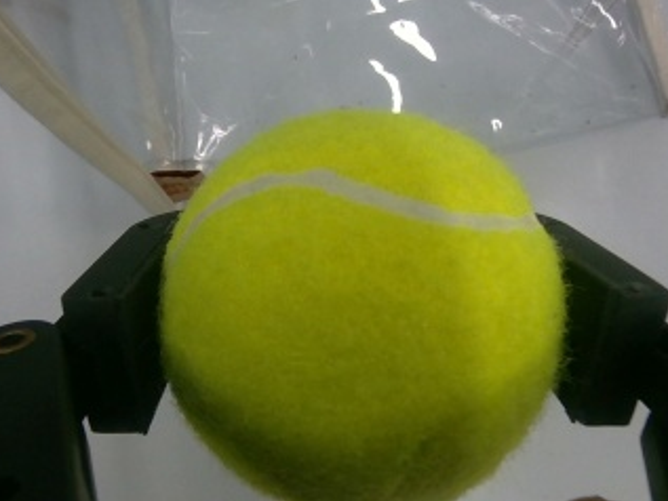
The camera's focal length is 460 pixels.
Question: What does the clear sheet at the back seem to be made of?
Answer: It seems to be made of clear, shiny plastic.

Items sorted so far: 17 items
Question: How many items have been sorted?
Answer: 17 items

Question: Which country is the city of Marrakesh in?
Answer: Morocco

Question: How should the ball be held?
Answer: Grip it firmly around its middle from both sides, since it is round and could roll away if dropped.

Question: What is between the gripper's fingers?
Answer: A tennis ball is between the gripper's two dark fingers.

Question: Point (300,43) vs point (620,369): is the first one farther from the camera? Reply YES or NO.
Answer: YES

Question: I want to know how far the yellow-green tennis ball at (361,314) is from the camera. I need it in centimetres.
Answer: Estimated at 5.8 cm.

